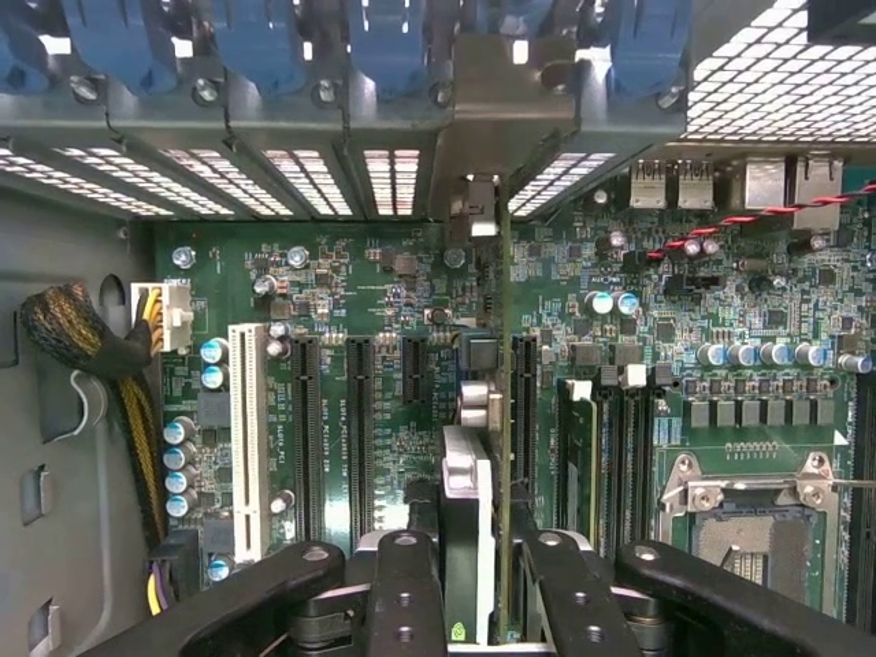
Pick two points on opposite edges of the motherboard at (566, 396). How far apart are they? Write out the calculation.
Actual span ≈ 27.5 cm
Edge pixels: (163, 380), (856, 409)
Span in pixels = √((856 − 163)² + (409 − 380)²) = 694 px
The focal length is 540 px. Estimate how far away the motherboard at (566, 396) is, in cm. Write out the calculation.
Depth = focal length × actual span ÷ span in pixels = 540 × 27.5 ÷ 694 = 21.4 cm
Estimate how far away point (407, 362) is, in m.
0.195
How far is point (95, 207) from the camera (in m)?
0.158
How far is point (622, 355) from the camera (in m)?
0.207
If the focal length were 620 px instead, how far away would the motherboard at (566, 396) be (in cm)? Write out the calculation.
Depth = focal length × actual span ÷ span in pixels = 620 × 27.5 ÷ 694 = 24.6 cm
